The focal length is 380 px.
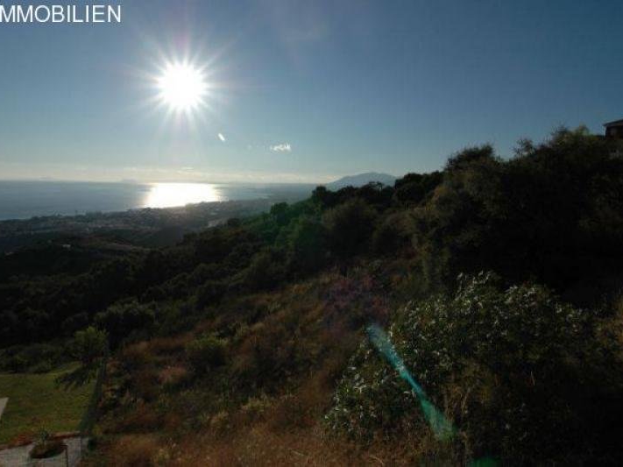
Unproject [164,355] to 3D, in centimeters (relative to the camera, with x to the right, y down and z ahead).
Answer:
(-638, 528, 1637)

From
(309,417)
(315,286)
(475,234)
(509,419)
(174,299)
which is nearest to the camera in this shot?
(509,419)

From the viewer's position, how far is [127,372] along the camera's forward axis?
15006mm

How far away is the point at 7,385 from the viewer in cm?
1519

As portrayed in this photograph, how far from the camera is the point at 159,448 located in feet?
24.3

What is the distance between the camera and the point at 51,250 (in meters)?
57.1

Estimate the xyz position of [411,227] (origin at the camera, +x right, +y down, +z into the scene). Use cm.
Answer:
(314, -19, 1222)

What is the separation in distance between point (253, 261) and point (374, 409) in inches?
946

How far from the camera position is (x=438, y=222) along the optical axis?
34.6ft

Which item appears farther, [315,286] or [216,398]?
[315,286]

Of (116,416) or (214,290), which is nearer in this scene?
(116,416)

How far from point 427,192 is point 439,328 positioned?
27614 millimetres

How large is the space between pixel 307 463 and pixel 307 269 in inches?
804

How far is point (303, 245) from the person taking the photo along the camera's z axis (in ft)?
85.0

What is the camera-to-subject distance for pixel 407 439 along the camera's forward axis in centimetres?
393

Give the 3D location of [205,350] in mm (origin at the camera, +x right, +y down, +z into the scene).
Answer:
(-3791, 4164, 13548)

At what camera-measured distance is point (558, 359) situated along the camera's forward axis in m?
3.64

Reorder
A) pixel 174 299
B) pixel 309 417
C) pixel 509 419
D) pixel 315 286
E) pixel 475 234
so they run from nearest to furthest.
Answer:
pixel 509 419 → pixel 309 417 → pixel 475 234 → pixel 315 286 → pixel 174 299

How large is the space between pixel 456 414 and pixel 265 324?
11.5m

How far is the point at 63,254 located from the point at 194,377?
55993mm

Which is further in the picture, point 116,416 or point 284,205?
point 284,205

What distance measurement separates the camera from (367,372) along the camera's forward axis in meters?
5.11

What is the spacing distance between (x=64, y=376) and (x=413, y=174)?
1392 inches
